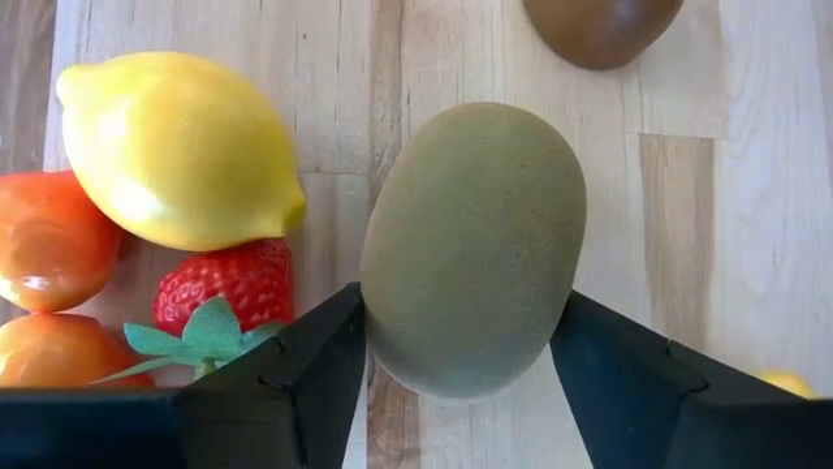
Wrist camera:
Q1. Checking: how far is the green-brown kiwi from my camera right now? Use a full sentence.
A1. The depth at the green-brown kiwi is 8.4 centimeters.

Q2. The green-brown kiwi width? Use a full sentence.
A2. The green-brown kiwi is approximately 4.6 centimeters in width.

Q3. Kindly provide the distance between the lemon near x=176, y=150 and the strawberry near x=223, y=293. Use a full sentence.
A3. The distance from the lemon to the strawberry is 3.1 centimeters.

